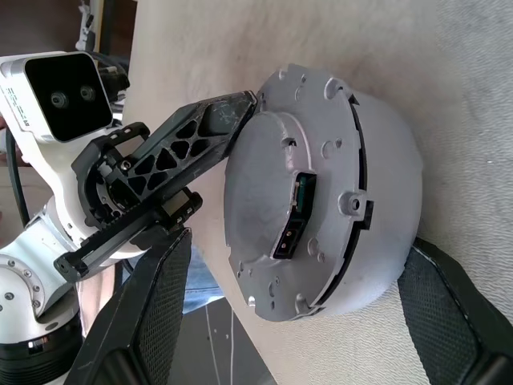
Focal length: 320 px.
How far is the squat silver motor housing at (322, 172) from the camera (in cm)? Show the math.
True span ≈ 6.6 cm
Edge pixels: (320, 313), (325, 72)
Span in pixels = √((325 - 320)² + (313 - 72)²) = 241 px
Depth = focal length × true span / span in pixels = 320 × 6.6 / 241 = 8.8 cm
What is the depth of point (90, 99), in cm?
15.7
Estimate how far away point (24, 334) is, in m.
0.211
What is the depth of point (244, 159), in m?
0.118
